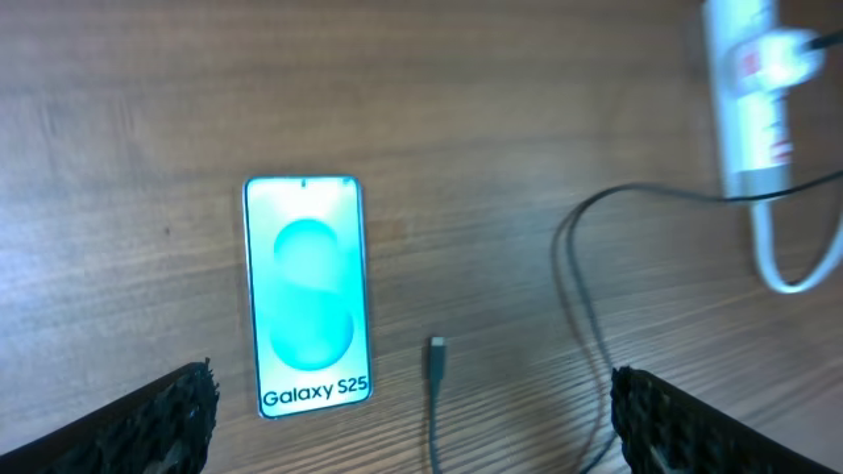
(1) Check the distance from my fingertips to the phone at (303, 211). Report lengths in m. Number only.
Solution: 0.191
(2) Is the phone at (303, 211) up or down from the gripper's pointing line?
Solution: down
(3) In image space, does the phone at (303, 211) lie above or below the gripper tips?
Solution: above
